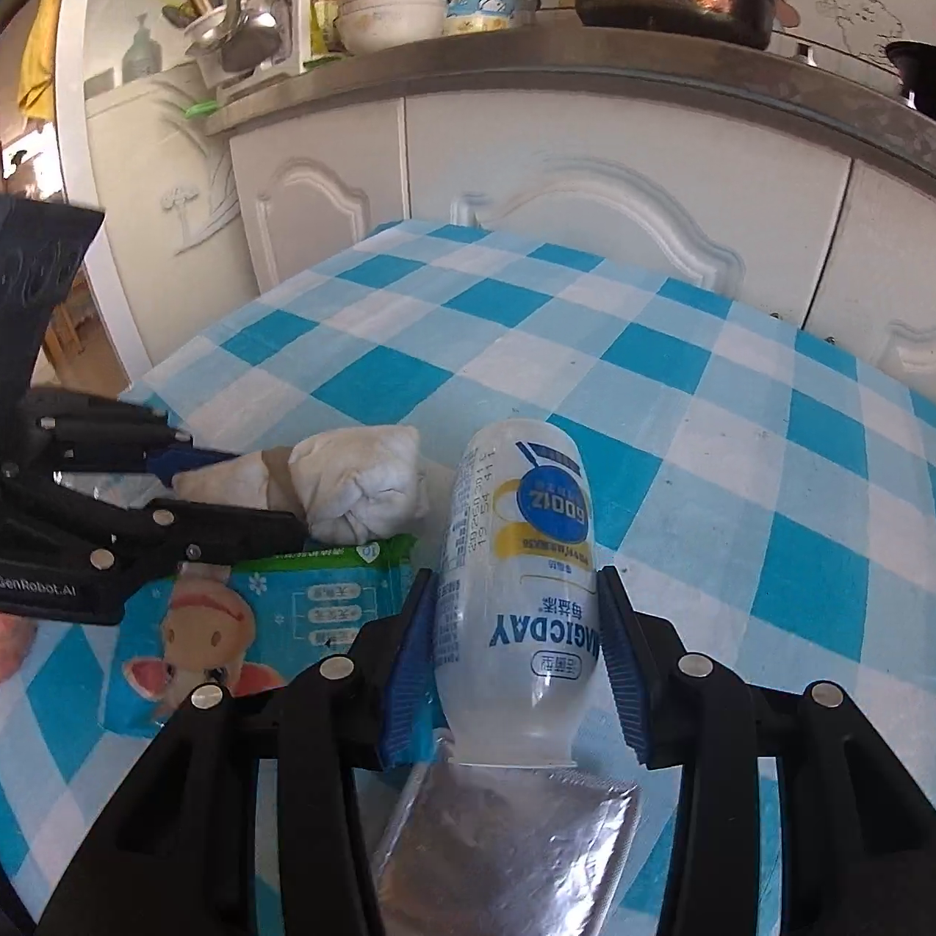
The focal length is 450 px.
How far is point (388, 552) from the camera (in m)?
0.141
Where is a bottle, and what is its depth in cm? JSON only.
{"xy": [517, 635], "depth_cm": 8.8}
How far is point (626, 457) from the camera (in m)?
0.191
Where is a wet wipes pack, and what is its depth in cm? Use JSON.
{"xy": [247, 632], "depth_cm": 11.8}
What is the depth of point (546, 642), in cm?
8.8
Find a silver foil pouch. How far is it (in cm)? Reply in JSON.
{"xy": [484, 851], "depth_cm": 8.9}
